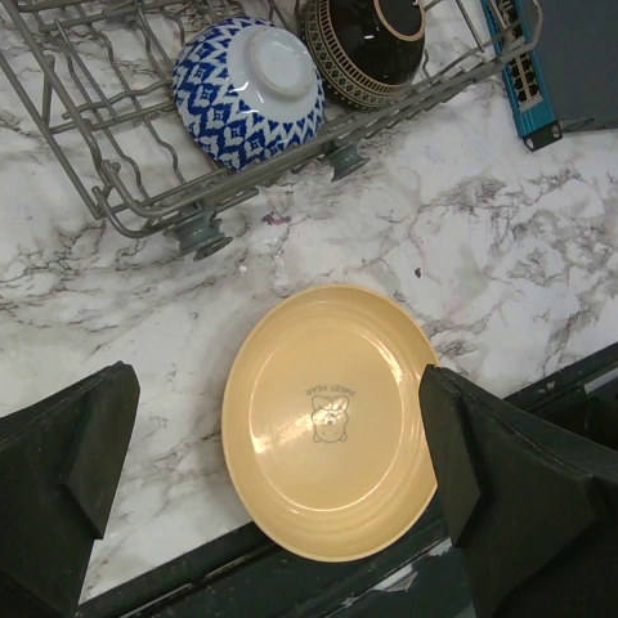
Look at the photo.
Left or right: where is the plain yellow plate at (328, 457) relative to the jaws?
right

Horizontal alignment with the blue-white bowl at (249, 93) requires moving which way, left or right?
left

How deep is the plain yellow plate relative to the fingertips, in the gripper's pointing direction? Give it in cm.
8.3

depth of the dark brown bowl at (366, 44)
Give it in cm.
38.8

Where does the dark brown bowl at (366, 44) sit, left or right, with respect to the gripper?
right

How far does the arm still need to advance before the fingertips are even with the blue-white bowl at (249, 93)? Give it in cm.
24.2

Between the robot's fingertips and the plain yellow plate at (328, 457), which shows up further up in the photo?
the robot's fingertips

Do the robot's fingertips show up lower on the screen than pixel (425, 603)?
no

